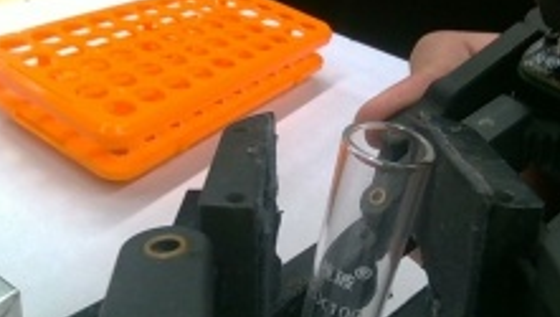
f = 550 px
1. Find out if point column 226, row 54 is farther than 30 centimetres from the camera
Yes
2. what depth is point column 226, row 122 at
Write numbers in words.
Thirty-seven centimetres
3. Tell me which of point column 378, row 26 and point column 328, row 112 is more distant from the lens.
Point column 378, row 26
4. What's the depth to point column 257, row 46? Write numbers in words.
Forty centimetres
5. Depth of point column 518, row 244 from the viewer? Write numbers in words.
Seven centimetres
